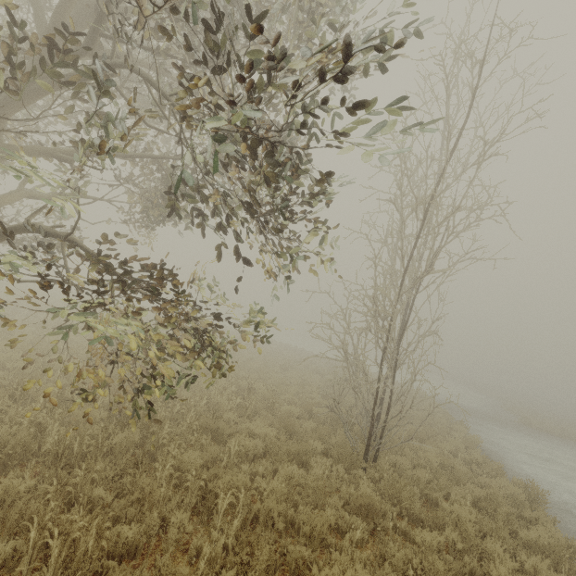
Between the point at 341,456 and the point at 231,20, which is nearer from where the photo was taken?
the point at 231,20

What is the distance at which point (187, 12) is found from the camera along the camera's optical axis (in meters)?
2.70

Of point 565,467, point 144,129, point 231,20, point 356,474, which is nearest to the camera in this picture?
point 231,20

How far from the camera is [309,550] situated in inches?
176

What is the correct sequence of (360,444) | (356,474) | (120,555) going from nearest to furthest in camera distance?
(120,555) → (356,474) → (360,444)

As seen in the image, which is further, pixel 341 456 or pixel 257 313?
pixel 341 456

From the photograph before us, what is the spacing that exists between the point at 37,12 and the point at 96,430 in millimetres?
8625

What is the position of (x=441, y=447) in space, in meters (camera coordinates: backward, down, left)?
(-11.07, 5.96, -5.71)

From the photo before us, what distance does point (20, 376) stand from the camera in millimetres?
7721

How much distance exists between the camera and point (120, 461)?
540 centimetres

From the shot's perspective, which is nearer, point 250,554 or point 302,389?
point 250,554

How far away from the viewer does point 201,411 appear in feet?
28.7

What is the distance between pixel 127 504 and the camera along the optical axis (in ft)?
14.3

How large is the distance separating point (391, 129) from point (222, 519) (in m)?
5.88

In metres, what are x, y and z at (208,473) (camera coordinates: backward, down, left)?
(-5.39, 3.39, 1.45)

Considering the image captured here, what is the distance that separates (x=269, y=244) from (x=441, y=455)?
1030cm

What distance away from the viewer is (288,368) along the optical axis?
64.0 feet

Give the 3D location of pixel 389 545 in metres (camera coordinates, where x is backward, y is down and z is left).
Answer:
(-5.15, 4.49, -1.76)

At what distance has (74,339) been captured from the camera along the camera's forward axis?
12.8 meters

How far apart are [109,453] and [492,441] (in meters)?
18.6

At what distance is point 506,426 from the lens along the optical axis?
21.8 metres

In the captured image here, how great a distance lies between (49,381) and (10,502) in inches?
209

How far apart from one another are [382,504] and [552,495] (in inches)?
344
